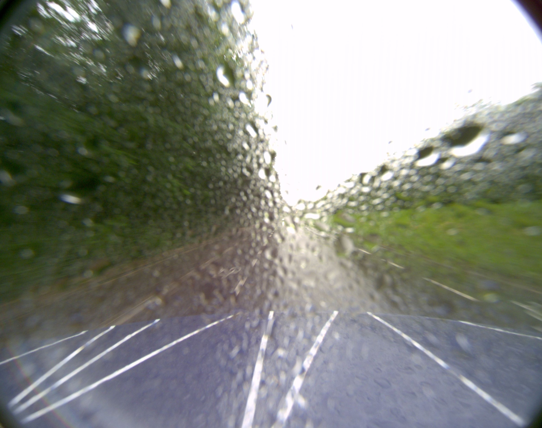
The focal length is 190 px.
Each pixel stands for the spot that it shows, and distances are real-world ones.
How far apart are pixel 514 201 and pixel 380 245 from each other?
4.66 metres

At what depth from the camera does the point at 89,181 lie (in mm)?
4351

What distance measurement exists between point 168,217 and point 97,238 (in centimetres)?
304

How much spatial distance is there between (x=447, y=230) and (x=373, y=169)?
1086cm

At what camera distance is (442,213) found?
8633 millimetres

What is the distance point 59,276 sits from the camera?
154 inches

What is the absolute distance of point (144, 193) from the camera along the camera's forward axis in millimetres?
5868

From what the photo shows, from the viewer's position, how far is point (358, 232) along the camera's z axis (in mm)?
13046

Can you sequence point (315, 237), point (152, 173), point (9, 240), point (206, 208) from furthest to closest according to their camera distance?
1. point (315, 237)
2. point (206, 208)
3. point (152, 173)
4. point (9, 240)

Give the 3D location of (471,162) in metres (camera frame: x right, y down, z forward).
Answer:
(8.59, -2.32, 8.21)

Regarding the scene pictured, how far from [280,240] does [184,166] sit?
7.88m

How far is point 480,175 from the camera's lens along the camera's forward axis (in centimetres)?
783

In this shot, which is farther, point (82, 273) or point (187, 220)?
point (187, 220)

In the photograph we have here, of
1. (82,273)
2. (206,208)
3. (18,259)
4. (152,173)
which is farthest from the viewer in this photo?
(206,208)

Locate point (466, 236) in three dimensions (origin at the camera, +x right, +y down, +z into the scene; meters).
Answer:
(6.16, 0.66, 6.04)

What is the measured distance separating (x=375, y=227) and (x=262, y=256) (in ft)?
28.1

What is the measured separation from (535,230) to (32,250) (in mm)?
11060

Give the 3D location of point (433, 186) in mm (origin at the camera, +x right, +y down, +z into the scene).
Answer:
(8465, -1546, 9997)

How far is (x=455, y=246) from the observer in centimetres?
599

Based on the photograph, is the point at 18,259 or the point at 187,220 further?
the point at 187,220

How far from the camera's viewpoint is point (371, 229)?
1199 centimetres

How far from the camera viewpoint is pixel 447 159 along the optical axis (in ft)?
30.9
